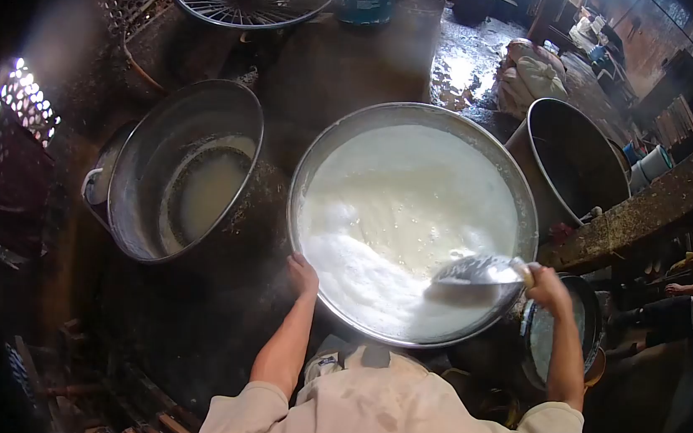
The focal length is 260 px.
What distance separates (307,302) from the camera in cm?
53.4

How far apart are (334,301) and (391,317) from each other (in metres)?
0.16

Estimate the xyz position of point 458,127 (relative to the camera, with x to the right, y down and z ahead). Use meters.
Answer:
(0.404, -0.329, 0.845)

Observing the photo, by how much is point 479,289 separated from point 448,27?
9.785 feet

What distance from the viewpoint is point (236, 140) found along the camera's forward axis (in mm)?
1160

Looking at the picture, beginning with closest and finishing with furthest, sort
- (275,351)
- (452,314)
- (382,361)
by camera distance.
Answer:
(275,351) → (382,361) → (452,314)

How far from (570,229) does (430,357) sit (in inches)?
38.55

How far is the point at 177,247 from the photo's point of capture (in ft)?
3.39

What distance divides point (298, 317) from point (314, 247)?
0.937 ft

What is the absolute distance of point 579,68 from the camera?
7.044 ft

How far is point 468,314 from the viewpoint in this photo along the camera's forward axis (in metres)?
0.65

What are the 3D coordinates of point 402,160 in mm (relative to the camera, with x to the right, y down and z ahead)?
(192, -194, 860)

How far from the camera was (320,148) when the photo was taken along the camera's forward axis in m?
0.81

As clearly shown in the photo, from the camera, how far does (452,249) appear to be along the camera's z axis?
2.461 ft

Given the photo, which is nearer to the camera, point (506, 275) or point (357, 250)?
point (506, 275)

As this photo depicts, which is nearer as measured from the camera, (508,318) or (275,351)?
(275,351)

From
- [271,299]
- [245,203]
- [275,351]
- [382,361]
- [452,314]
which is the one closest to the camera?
[275,351]

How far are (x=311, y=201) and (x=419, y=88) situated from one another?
104.0 centimetres

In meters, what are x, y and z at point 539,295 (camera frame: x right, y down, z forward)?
(0.375, 0.159, 0.385)

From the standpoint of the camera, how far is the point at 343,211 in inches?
32.25

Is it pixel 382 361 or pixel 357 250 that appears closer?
pixel 382 361

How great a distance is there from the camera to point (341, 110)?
1.32 metres

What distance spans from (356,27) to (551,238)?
1219 mm
